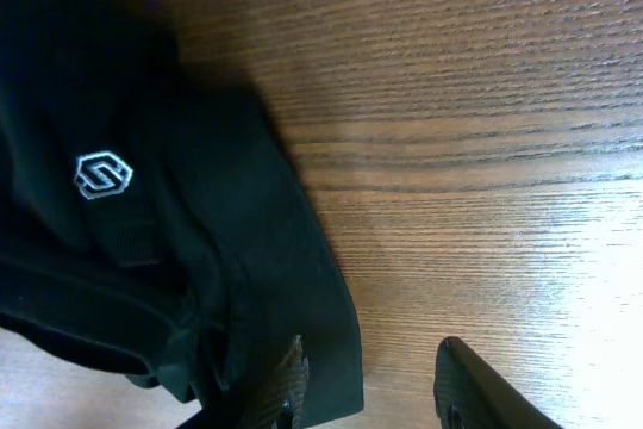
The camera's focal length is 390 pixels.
Along the line the hand is pointing, how far ahead of the fingertips does the small white logo lie? Report lengths in meters. Return JSON. -> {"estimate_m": 0.053}
What is the forward (approach-axis) distance from the jaw tips to the black garment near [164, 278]? Report lengths in meters. Return JSON. -> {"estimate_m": 0.058}
For the gripper to line up with the small white logo, what vertical move in the tool frame is needed? Report lengths in meters. Return JSON. Positive means up. -> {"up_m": 0.029}
Is the black garment within 0.03 m of the gripper's line of approach? Return JSON. -> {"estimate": false}
